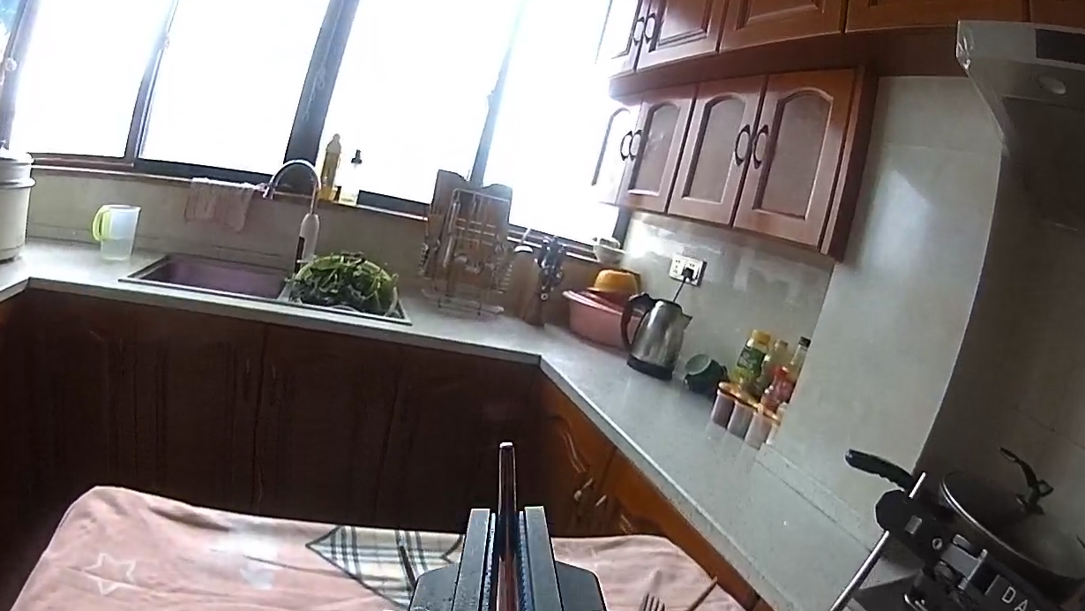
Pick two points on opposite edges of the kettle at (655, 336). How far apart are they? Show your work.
Actual size ~ 19.5 cm
Edge pixels: (621, 324), (681, 345)
Apparent size = sqrt((681 - 621)**2 + (345 - 324)**2) = 64 px
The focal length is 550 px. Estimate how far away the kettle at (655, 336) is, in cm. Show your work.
Distance = focal length * actual size / apparent size = 550 * 19.5 / 64 = 167.6 cm
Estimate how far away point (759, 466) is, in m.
1.047
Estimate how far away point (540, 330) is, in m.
1.780
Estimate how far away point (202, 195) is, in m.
1.526
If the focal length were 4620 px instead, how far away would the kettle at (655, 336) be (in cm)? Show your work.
Distance = focal length * actual size / apparent size = 4620 * 19.5 / 64 = 1407.7 cm
